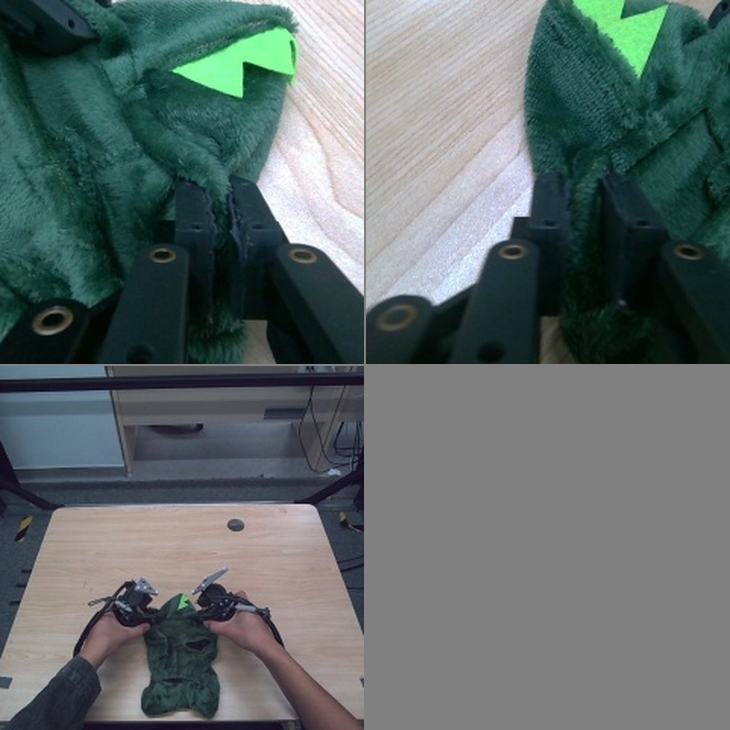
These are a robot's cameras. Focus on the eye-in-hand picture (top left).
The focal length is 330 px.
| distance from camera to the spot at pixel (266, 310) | 0.074m |
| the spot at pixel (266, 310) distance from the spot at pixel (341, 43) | 0.106m |
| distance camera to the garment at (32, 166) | 0.090m |
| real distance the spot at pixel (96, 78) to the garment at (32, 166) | 0.034m |
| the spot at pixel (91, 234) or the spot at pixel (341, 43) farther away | The spot at pixel (341, 43) |
